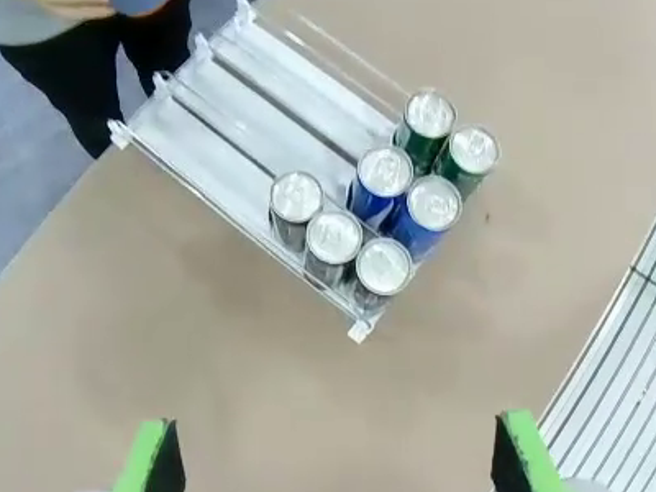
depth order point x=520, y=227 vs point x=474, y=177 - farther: Point x=520, y=227.
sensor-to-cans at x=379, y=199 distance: 53.9 centimeters.
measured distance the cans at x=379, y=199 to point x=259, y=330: 20.7 centimeters.
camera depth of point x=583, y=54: 75.1 centimeters.
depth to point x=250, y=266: 65.4 centimeters.
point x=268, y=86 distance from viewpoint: 70.2 centimeters.
